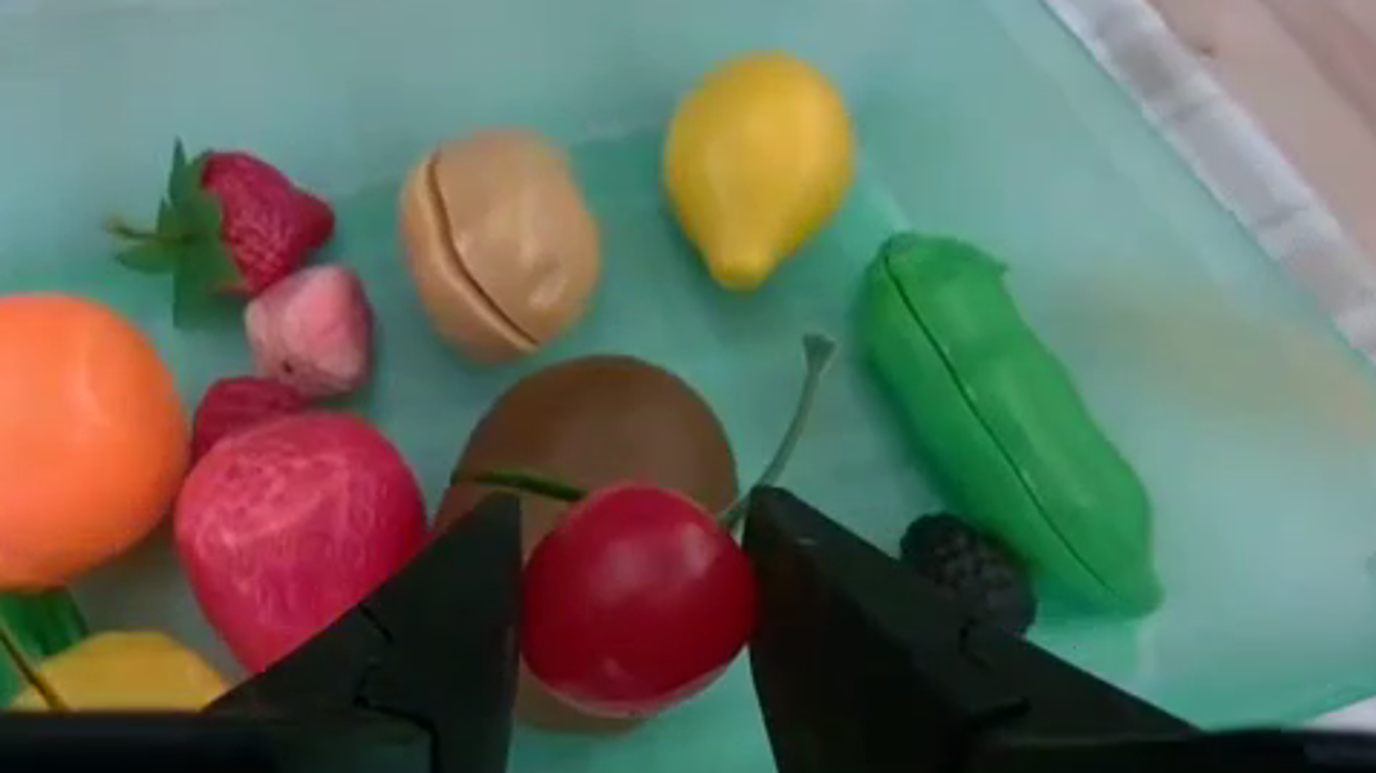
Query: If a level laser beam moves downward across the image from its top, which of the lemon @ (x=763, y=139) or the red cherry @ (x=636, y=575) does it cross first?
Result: the lemon
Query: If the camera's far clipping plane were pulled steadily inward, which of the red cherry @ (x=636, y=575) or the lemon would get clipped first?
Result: the lemon
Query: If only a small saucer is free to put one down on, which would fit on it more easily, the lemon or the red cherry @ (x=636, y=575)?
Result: the red cherry
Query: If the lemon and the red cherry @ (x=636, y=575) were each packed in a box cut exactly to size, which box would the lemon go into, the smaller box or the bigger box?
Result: the bigger box
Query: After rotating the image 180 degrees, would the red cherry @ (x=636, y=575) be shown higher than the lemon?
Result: yes
